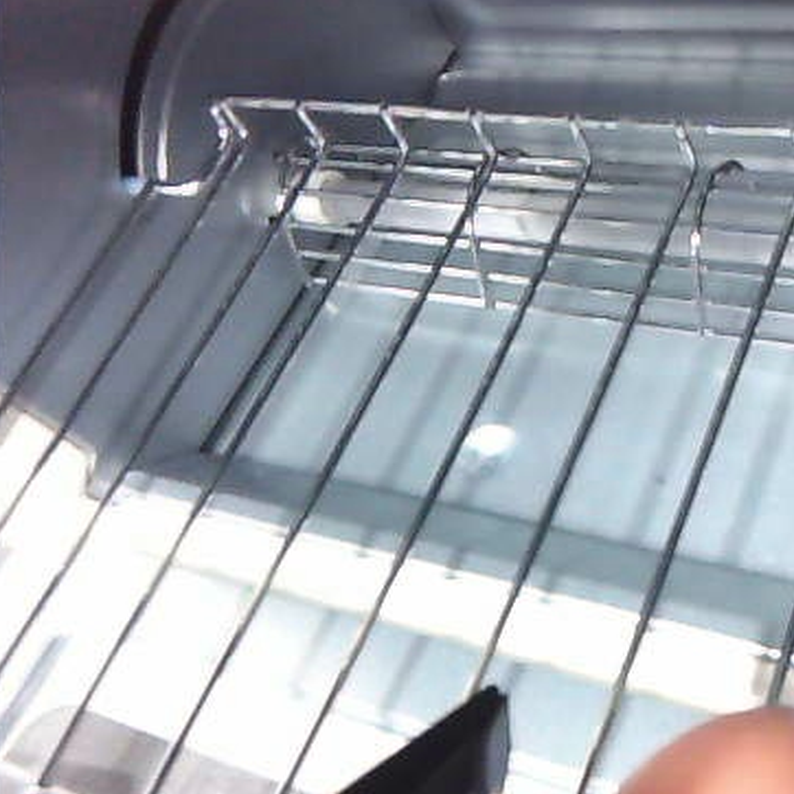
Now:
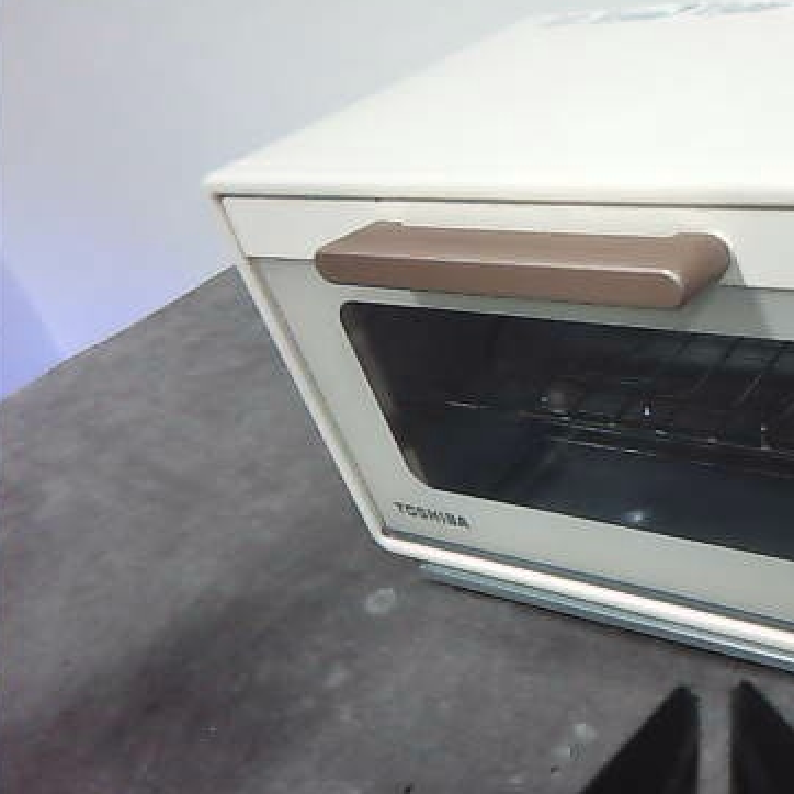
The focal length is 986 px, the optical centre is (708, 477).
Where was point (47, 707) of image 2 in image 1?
out of view
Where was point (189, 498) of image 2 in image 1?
out of view
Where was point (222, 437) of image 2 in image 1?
out of view
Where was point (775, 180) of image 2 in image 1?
out of view
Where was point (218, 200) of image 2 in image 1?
out of view
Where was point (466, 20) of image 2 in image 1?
out of view
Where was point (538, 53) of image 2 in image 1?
out of view
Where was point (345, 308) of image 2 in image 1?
out of view
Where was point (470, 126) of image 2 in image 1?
out of view
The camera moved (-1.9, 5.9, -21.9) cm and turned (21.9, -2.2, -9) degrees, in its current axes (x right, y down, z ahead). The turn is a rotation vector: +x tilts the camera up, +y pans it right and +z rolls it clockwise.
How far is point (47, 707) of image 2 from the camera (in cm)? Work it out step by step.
In image 1: out of view, so can't triangulate
Depth by eye ≈ 45.2 cm
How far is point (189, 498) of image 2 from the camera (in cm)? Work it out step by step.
In image 1: out of view, so can't triangulate
Depth by eye ≈ 58.1 cm
